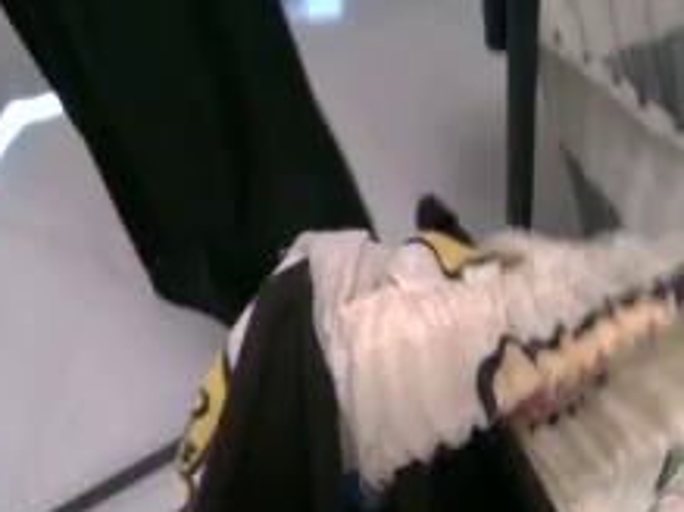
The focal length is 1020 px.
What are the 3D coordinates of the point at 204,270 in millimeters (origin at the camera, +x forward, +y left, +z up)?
(785, 108, -12)

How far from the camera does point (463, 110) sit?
139.3 cm

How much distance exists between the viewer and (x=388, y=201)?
51.97 inches

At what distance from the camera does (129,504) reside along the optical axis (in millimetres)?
1125

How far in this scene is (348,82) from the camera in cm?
144.3

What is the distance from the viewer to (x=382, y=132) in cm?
138.6

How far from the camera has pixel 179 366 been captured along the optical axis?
1228 millimetres

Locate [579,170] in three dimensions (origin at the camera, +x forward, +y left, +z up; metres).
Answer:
(0.946, -0.213, 0.076)

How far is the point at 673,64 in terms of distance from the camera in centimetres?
104.2

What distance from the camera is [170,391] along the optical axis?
1.208 m

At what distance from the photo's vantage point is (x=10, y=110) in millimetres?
1501
